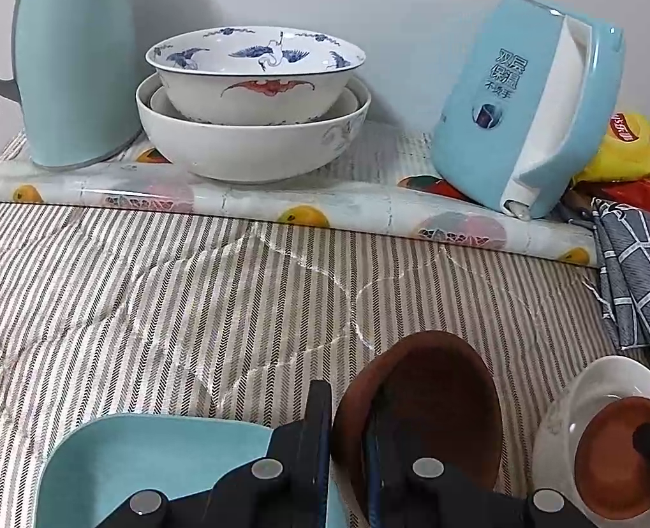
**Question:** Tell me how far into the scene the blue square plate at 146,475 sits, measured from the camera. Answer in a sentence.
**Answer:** By my estimate, the blue square plate at 146,475 is 156mm from the camera.

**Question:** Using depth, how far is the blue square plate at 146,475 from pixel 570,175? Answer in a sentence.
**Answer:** Pixel 570,175 lies at a distance from the blue square plate at 146,475 of about 335mm.

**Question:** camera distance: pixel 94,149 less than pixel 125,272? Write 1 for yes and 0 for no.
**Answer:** 0

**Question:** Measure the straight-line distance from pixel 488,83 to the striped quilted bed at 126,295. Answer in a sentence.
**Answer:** Measured point to point, pixel 488,83 and the striped quilted bed at 126,295 are 323mm apart.

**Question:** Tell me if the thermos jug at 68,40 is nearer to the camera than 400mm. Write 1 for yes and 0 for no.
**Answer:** 1

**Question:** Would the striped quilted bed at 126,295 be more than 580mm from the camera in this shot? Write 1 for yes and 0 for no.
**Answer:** 0

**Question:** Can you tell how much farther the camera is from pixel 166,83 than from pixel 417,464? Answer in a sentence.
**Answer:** Behind pixel 417,464, at a greater camera distance, sits pixel 166,83, by 177mm.

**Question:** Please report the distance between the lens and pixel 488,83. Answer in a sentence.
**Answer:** Pixel 488,83 has a depth from the camera of 285mm.

